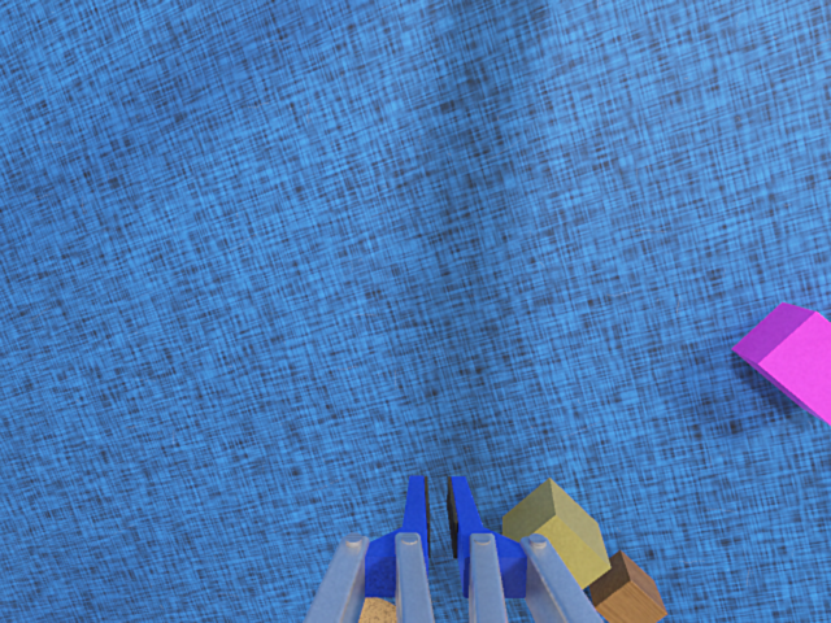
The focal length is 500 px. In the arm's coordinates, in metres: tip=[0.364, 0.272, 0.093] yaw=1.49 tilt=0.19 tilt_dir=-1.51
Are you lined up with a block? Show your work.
Block: pixel (793, 356)
Going straight down, the gripper lands at: (469, 368)
Error right in the picture ~ 0.170 m
Error up in the picture ~ 0.027 m
Picture right, in the arm's axes = (cos(yaw), sin(yaw)) = (cos(1.49), sin(1.49)) = (0.081, 0.997)
Picture up, in the arm's axes = (-sin(yaw), cos(yaw)) = (-0.997, 0.081)
Move = error right * picture right + error up * picture up = 0.170 * (0.081, 0.997) + 0.027 * (-0.997, 0.081) = (-0.013, 0.172) m
Target = tip + move = (0.364, 0.272) + (-0.013, 0.172) = (0.351, 0.444) m
Distance to move = sqrt((-0.013)**2 + 0.172**2) = 0.172 m
Lined up (within 0.02 m)? 0.172 >= 0.02, so no
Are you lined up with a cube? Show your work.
Cube: pixel (561, 530)
Going straight down, the gripper lands at: (469, 368)
Error right in the picture ~ 0.058 m
Error up in the picture ~ -0.081 m
Picture right, in the arm's axes = (cos(yaw), sin(yaw)) = (cos(1.49), sin(1.49)) = (0.081, 0.997)
Picture up, in the arm's axes = (-sin(yaw), cos(yaw)) = (-0.997, 0.081)
Move = error right * picture right + error up * picture up = 0.058 * (0.081, 0.997) + (-0.081) * (-0.997, 0.081) = (0.085, 0.051) m
Target = tip + move = (0.364, 0.272) + (0.085, 0.051) = (0.449, 0.323) m
Distance to move = sqrt(0.085**2 + 0.051**2) = 0.099 m
Lined up (within 0.02 m)? 0.099 >= 0.02, so no
